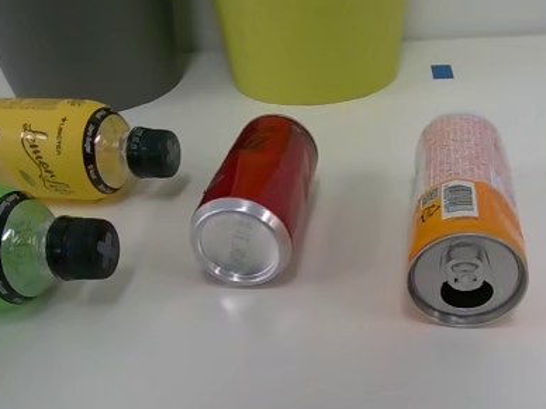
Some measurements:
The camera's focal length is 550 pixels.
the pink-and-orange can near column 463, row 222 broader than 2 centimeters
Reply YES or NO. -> YES.
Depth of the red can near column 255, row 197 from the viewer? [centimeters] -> 25.9 centimeters or so.
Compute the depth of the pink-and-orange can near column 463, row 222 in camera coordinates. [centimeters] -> Maybe 23.0 centimeters.
